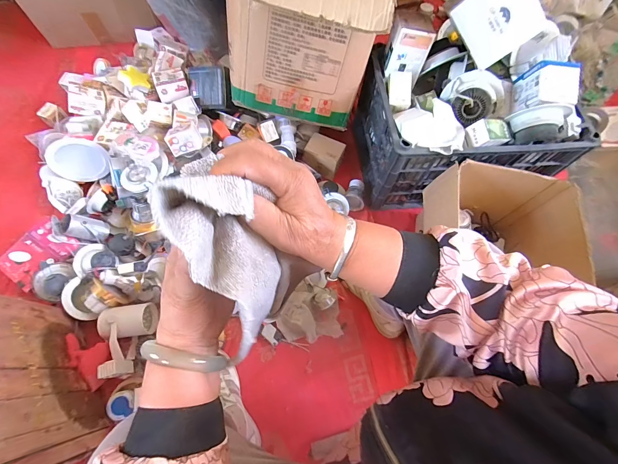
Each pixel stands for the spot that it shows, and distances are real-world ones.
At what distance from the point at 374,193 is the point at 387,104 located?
23.2 cm

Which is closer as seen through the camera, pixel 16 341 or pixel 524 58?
pixel 16 341

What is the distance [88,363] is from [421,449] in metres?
0.701

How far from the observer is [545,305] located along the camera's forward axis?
242mm

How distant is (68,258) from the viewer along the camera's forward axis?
76.8 cm

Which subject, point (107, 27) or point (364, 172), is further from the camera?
point (107, 27)

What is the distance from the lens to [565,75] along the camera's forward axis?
656 mm

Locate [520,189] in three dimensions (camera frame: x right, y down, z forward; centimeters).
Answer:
(51.6, -10.4, 75.6)

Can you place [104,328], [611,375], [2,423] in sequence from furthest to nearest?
[104,328]
[2,423]
[611,375]

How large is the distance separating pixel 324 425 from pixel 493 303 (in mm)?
606

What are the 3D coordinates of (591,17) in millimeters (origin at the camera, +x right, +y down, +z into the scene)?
(1069, -814, 1173)

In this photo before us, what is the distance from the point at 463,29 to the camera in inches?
26.39

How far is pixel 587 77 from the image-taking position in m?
1.077

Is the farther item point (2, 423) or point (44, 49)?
point (44, 49)

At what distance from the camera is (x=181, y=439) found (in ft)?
0.786

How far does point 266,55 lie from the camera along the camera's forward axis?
72.6cm

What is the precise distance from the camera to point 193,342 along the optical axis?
0.262 meters

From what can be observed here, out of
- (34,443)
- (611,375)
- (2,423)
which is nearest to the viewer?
(611,375)

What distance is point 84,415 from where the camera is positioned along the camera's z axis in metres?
0.593

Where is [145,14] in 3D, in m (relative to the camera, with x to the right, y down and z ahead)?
(-0.580, -0.771, 1.099)

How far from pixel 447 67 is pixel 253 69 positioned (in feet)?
1.584

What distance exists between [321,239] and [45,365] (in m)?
0.617

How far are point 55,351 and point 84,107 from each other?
64.2 cm
